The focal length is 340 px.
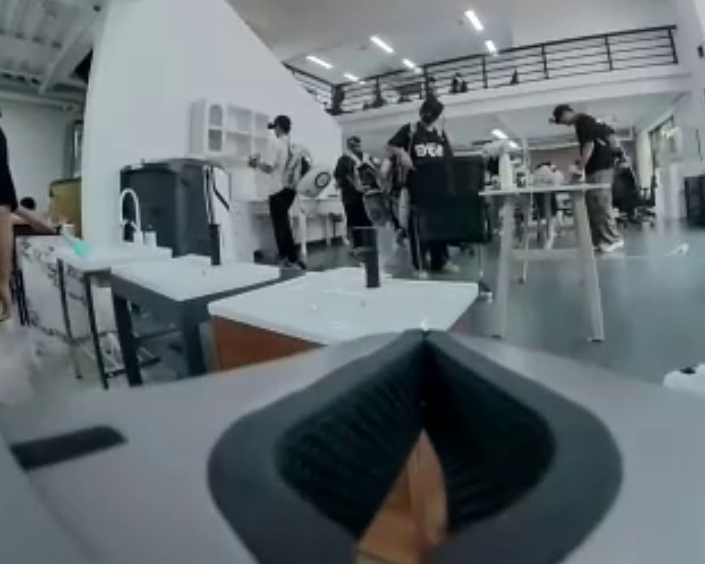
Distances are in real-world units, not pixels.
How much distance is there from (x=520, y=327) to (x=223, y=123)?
3723 mm

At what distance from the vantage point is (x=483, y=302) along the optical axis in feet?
7.454

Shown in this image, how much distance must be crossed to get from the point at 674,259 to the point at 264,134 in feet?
16.143

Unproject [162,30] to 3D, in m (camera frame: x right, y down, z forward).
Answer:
(-2.051, -2.282, 2.684)

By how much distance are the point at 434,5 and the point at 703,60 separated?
5.157 m

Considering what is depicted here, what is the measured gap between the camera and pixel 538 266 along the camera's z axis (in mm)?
2962

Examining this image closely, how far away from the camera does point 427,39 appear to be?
560.5cm

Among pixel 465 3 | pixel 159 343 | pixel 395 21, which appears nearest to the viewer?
pixel 159 343

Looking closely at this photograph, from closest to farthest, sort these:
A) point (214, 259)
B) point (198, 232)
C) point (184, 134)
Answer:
point (214, 259), point (198, 232), point (184, 134)

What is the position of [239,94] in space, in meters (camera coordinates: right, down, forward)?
(-1.574, -2.309, 3.981)

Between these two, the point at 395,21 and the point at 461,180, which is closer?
the point at 461,180

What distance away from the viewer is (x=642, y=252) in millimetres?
2858

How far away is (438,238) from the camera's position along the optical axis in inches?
89.87

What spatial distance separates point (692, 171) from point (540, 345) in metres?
5.943

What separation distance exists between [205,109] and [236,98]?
676 mm

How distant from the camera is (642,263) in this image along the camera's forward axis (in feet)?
7.991

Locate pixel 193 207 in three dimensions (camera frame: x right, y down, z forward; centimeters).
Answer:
(-117.8, -49.0, 246.6)

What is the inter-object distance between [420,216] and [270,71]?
3.662 m

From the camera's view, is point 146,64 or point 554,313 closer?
point 554,313

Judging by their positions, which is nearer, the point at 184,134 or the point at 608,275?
the point at 608,275

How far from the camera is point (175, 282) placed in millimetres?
1248

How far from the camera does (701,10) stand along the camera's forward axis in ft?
7.817

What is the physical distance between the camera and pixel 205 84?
352.0 cm
